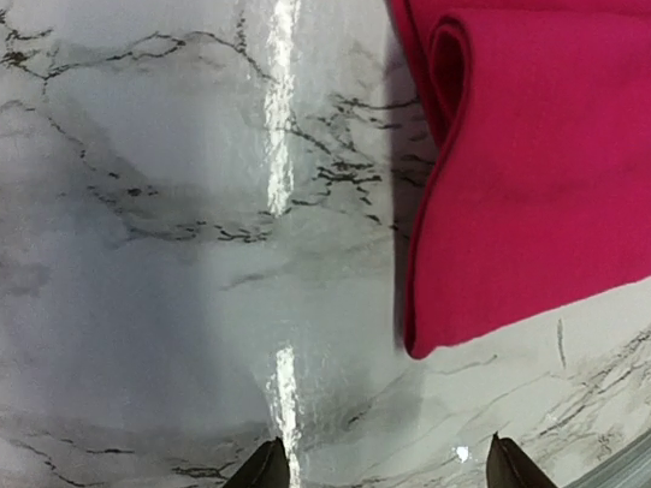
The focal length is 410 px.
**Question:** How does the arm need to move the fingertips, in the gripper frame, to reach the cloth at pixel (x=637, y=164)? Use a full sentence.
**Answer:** In the tool frame, the cloth is offset from the fingertips by 88mm right, 64mm up and 61mm forward.

